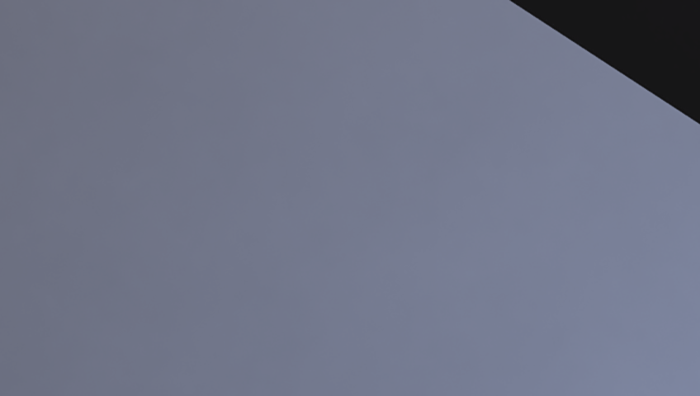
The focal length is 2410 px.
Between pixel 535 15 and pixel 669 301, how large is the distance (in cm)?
62.5

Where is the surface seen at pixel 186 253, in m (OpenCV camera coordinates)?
(-0.067, 0.023, 0.985)

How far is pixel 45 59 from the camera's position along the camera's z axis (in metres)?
1.004

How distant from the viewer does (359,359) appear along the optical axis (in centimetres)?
97.4

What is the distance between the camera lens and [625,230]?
986mm

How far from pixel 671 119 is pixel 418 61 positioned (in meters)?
0.107

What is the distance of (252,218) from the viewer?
98.8 centimetres

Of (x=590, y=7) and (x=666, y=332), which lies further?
(x=666, y=332)

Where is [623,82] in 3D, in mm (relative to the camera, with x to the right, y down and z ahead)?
(114, -48, 1000)

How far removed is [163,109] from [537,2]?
65.3cm

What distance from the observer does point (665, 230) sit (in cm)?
98.6

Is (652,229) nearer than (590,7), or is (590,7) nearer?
(590,7)

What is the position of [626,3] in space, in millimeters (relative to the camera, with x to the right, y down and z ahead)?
(39, -27, 340)

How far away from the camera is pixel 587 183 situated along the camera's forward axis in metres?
0.990

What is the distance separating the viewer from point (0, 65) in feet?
3.294

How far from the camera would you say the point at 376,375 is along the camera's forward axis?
973mm

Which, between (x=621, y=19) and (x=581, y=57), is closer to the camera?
(x=621, y=19)

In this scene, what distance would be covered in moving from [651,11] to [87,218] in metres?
0.669

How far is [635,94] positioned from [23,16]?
25.7 centimetres

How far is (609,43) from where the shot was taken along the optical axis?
0.349 meters
